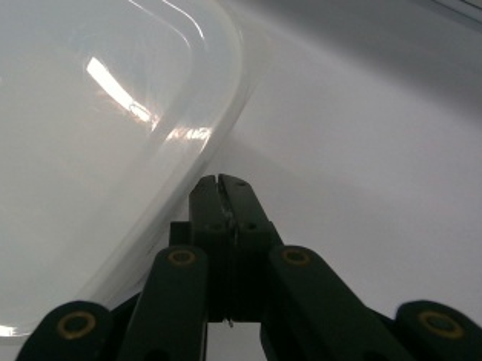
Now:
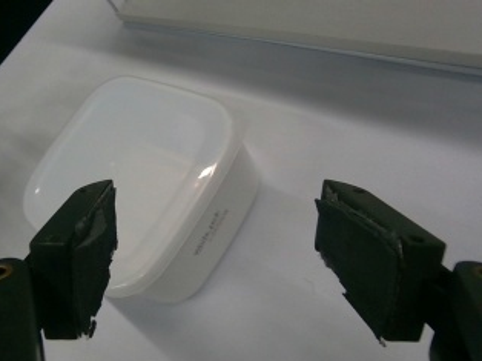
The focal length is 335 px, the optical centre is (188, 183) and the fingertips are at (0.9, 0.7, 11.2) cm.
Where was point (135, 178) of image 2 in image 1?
[49, 117]
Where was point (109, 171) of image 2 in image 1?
out of view
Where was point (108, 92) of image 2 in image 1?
out of view
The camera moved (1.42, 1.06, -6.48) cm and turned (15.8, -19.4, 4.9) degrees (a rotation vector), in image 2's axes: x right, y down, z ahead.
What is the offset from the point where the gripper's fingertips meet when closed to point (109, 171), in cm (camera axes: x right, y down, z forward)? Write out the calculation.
In image 1: out of view, so can't triangulate
Estimated depth ≈ 18.8 cm
Right of the camera = (x - centre x) × depth / focal length = (109 - 188) × 18.8 / 335 = -4.4 cm
Down from the camera = (y - centre y) × depth / focal length = (171 - 183) × 18.8 / 335 = -0.7 cm
Offset = (right, down, depth) - fingertips = (-4.4, -0.7, 18.8) - (0.9, 0.7, 11.2) = (-5.3, -1.4, 7.6) cm
Between the fingers? no
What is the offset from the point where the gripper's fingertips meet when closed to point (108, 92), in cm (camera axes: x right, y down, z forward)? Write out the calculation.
In image 1: out of view, so can't triangulate
Estimated depth ≈ 21.7 cm
Right of the camera = (x - centre x) × depth / focal length = (108 - 188) × 21.7 / 335 = -5.2 cm
Down from the camera = (y - centre y) × depth / focal length = (92 - 183) × 21.7 / 335 = -5.9 cm
Offset = (right, down, depth) - fingertips = (-5.2, -5.9, 21.7) - (0.9, 0.7, 11.2) = (-6.1, -6.6, 10.5) cm
Between the fingers? no
